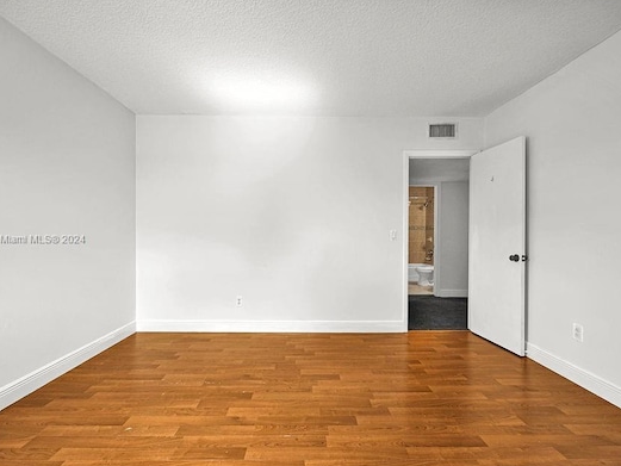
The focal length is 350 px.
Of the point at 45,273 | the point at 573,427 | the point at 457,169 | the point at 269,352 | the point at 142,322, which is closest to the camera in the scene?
the point at 573,427

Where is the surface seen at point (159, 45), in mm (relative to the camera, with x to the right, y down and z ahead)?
(-1112, -1374, 2579)

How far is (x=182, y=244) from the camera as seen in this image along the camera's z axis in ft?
13.4

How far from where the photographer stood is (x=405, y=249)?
409cm

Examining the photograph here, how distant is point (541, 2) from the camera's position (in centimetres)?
208

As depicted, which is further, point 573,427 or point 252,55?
point 252,55

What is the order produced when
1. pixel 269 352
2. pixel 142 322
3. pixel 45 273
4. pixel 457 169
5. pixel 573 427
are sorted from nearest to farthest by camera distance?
pixel 573 427
pixel 45 273
pixel 269 352
pixel 142 322
pixel 457 169

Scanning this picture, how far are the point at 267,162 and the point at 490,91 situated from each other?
242 centimetres

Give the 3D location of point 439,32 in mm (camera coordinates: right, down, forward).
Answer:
(878, -1362, 2386)

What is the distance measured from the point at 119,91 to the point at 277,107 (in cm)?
156

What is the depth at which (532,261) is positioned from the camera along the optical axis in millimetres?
3243

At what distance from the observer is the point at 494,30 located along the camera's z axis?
237cm

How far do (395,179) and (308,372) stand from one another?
241 centimetres

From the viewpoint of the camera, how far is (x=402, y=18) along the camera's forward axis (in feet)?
7.31

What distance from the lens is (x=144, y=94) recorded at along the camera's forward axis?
3516 millimetres

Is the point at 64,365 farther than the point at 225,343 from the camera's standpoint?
No

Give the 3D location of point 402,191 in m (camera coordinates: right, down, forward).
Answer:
(1.09, -0.49, 4.11)

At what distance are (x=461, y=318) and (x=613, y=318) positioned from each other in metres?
2.44

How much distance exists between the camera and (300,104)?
146 inches

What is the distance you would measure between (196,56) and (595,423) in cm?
370

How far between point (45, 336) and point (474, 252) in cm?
422

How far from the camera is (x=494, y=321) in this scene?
12.0ft

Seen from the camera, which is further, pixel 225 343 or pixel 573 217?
pixel 225 343
